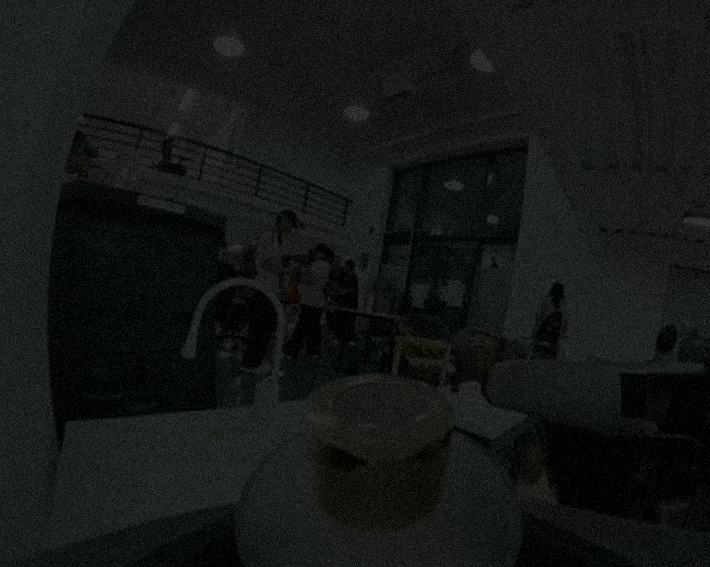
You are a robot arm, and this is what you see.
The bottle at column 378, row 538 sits 0.2ft from the camera.
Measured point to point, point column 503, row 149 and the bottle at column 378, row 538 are 20.1ft apart.
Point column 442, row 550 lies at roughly 0.2ft from the camera.
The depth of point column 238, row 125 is 17.9ft.
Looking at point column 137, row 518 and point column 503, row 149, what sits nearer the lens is point column 137, row 518.
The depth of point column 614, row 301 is 10.8ft.
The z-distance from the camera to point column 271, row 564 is 0.2ft.
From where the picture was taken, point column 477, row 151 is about 17.3ft away.
